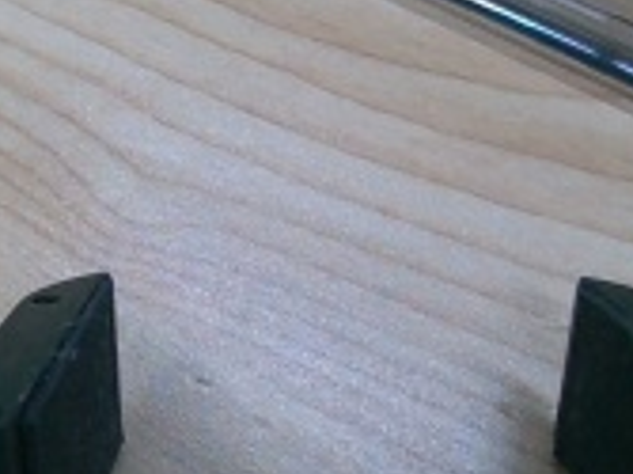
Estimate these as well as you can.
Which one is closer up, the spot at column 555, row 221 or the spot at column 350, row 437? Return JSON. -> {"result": "spot at column 350, row 437"}
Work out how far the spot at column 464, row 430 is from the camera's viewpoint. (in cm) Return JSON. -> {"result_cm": 10.6}
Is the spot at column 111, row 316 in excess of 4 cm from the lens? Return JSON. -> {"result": true}
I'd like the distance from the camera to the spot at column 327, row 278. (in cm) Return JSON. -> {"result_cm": 11.8}
